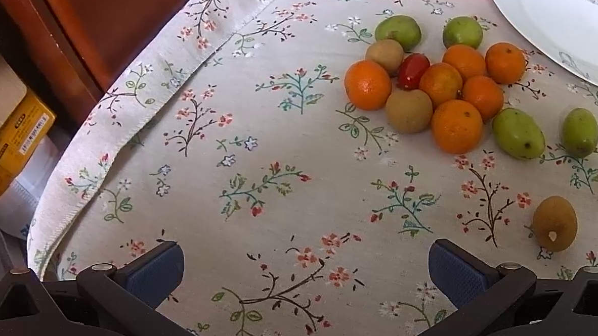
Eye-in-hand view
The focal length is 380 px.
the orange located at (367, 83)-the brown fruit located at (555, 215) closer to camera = brown fruit
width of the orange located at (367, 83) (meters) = 0.030
